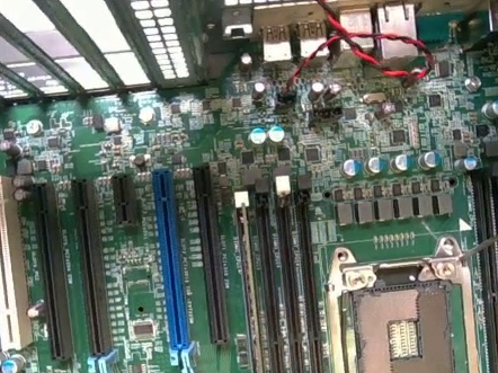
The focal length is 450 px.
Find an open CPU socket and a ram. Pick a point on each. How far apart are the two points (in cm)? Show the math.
Open CPU socket: at (400, 339), depth ≈ 23.2 cm
Ram: at (251, 295), depth ≈ 23.0 cm
Offset across the image ≈ 8.2 cm
Depth offset = 23.2 - 23.0 = 0.2 cm
Total distance = √(offset across the image² + depth offset²) = √(8.2² + 0.2²) = 8.2 cm
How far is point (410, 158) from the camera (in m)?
0.23
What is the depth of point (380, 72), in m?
0.23
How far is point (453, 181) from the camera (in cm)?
23.0
